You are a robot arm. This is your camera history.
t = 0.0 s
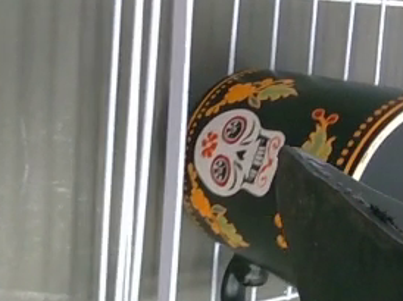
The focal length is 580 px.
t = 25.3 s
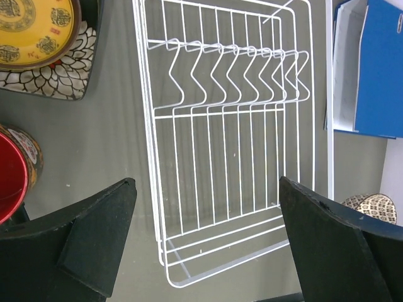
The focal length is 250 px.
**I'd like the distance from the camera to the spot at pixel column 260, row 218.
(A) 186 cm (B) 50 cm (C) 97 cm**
B

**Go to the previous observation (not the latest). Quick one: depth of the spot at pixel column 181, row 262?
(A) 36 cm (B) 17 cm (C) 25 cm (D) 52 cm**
A

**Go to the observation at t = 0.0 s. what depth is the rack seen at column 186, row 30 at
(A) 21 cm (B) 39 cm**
A

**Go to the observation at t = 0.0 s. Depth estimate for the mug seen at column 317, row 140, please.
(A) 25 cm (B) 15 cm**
A

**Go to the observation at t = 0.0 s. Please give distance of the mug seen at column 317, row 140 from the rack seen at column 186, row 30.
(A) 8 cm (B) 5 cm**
A

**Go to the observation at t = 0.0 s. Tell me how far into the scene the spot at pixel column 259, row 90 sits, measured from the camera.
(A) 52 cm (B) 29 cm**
B

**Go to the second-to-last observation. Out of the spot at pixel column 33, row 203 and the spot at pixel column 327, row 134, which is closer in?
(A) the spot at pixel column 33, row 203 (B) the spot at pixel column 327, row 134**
B

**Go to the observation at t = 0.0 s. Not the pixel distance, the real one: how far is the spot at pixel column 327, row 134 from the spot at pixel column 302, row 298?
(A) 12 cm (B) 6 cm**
A

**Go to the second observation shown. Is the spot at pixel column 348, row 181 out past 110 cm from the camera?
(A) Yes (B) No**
B

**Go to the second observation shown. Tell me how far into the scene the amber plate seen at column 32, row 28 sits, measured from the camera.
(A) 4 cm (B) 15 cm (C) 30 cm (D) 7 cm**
C

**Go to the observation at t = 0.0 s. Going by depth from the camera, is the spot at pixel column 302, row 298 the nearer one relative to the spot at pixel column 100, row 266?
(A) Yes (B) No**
A

